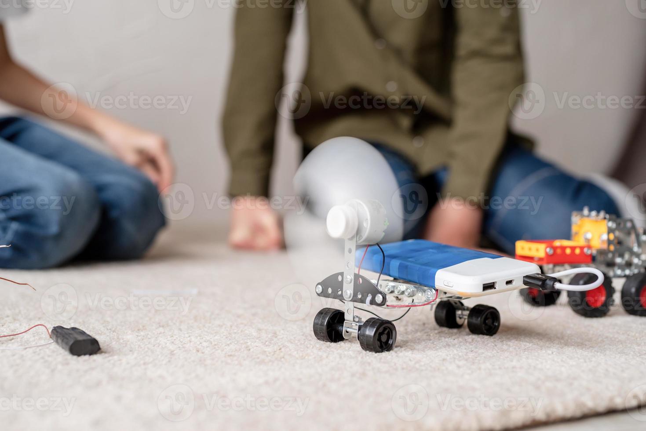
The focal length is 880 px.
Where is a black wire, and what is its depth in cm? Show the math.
Location: (378, 287)
Opposite edges: (378, 242), (382, 318)
Size in the image = √((382 - 378)² + (318 - 242)²) = 76 px
Real size ≈ 5.6 cm
Depth = focal length · real size / size in the image = 880 · 5.6 / 76 = 64.8 cm
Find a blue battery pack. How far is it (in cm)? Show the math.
Location: (417, 259)
Opposite edges: (357, 261), (501, 257)
Size in the image = √((501 - 357)² + (261 - 257)²) = 144 px
Real size ≈ 10.6 cm
Depth = focal length · real size / size in the image = 880 · 10.6 / 144 = 64.8 cm
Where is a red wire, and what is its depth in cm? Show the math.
Location: (416, 304)
Opposite edges: (389, 308), (439, 295)
Size in the image = √((439 - 389)² + (308 - 295)²) = 52 px
Real size ≈ 3.7 cm
Depth = focal length · real size / size in the image = 880 · 3.7 / 52 = 62.6 cm
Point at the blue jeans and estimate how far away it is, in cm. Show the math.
Location: (514, 196)
Opposite edges: (398, 181), (617, 210)
Size in the image = √((617 - 398)² + (210 - 181)²) = 221 px
Real size ≈ 27.2 cm
Depth = focal length · real size / size in the image = 880 · 27.2 / 221 = 108.3 cm
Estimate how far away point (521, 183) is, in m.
1.081
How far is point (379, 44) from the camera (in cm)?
111.7
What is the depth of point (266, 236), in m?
1.222
